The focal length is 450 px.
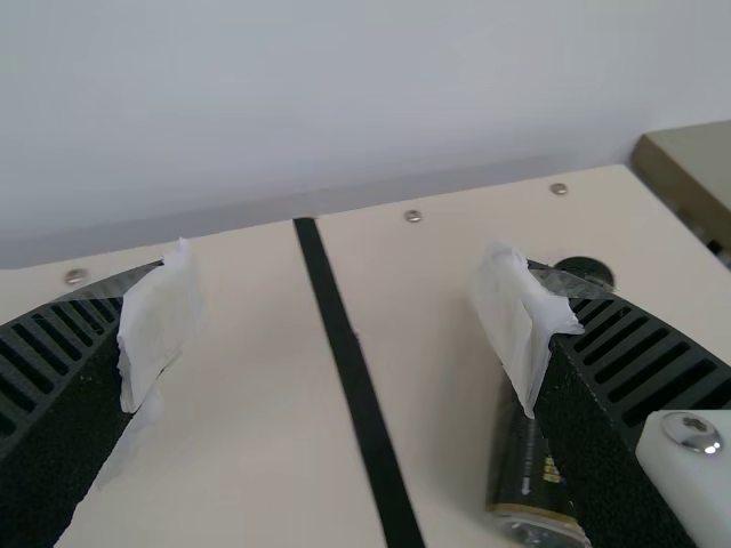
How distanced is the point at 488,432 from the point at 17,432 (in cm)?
24.1

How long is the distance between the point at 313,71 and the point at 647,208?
11.86 inches

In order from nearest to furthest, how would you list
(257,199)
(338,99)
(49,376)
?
(49,376) → (338,99) → (257,199)

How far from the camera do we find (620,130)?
465 millimetres

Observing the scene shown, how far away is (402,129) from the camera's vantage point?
0.39 meters

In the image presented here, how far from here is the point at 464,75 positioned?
1.193 ft

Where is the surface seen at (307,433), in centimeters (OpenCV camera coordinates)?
(-3.3, 9.1, 25.3)

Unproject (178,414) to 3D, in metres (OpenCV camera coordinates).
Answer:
(-0.107, 0.081, 0.255)

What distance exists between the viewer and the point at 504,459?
0.734 ft

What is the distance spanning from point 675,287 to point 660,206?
0.09 meters

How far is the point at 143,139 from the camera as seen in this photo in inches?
12.78

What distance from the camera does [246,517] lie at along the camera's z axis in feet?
0.74

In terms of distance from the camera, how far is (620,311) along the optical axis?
8.3 centimetres

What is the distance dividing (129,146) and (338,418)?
0.24m

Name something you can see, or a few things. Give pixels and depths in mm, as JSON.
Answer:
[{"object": "dark cylindrical coffee bottle", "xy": [529, 475], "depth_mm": 207}]

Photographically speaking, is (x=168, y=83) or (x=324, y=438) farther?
(x=168, y=83)

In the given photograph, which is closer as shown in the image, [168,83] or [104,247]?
[168,83]

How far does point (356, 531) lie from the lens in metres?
0.23
